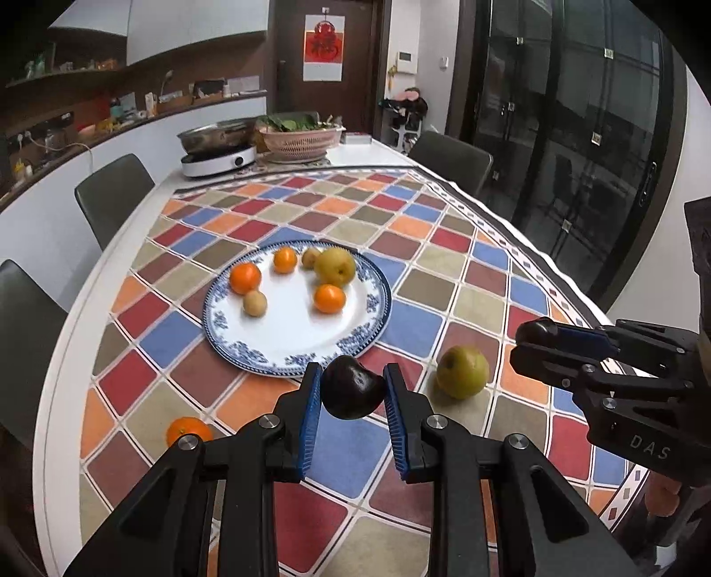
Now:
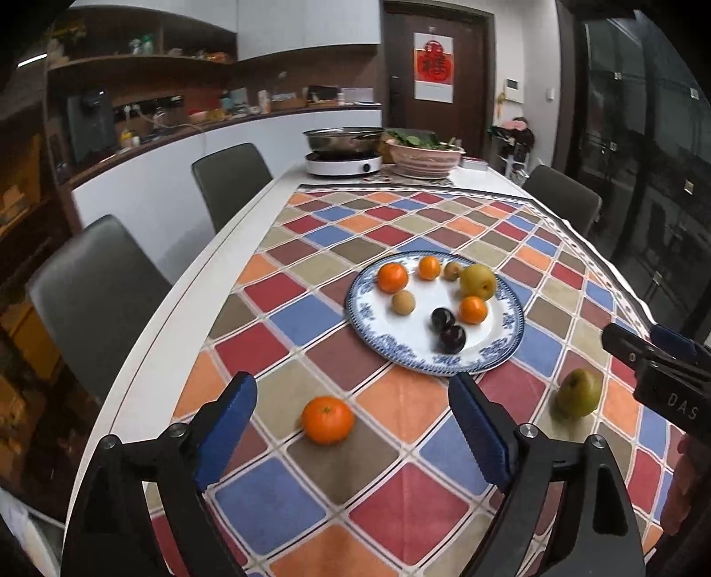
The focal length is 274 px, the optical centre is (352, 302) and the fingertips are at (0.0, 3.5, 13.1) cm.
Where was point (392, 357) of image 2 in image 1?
[243, 366]
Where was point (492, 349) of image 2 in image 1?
[351, 339]
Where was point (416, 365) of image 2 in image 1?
[267, 370]
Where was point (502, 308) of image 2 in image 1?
[366, 289]
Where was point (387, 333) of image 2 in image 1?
[239, 341]
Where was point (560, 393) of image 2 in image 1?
[438, 374]
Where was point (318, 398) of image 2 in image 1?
[178, 420]
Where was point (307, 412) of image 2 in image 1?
[169, 435]
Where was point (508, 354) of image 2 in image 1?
[369, 342]
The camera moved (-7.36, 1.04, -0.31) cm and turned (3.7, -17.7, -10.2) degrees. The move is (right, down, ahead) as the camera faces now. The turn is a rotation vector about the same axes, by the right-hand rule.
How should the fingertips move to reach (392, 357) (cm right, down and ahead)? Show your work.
Match in image 1: (243, 366)
Lens distortion: too large to triangulate
Depth by eye ~ 25.3 cm
Right of the camera ~ 3.8 cm
Down from the camera ~ 5.3 cm
Offset = (right, down, depth) - fingertips = (3.8, 5.3, 25.3) - (0.0, 3.5, 13.1) = (3.8, 1.8, 12.2) cm
If I closed now, would that point be between the fingertips? no
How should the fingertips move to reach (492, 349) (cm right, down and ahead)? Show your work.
Match in image 1: (351, 339)
Lens distortion: too large to triangulate
Depth by eye ~ 25.6 cm
Right of the camera ~ 14.6 cm
Down from the camera ~ 5.0 cm
Offset = (right, down, depth) - fingertips = (14.6, 5.0, 25.6) - (0.0, 3.5, 13.1) = (14.6, 1.5, 12.5) cm
If I closed now, would that point be between the fingertips? no
